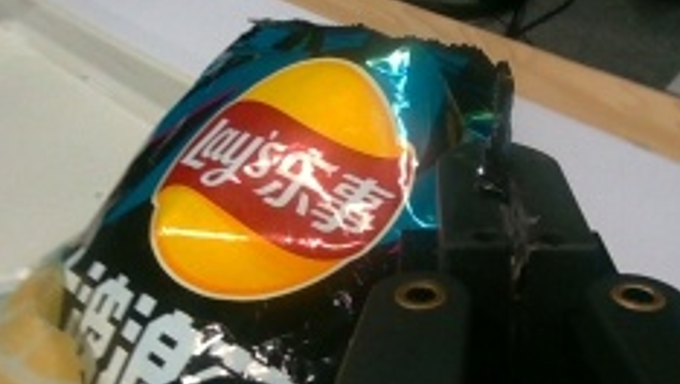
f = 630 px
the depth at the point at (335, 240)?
The depth is 13.1 centimeters.
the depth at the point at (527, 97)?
The depth is 41.2 centimeters.
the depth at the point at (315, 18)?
The depth is 48.5 centimeters.
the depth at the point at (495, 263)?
The depth is 8.0 centimeters.
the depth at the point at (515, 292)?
The depth is 8.0 centimeters.
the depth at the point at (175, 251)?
The depth is 14.9 centimeters.
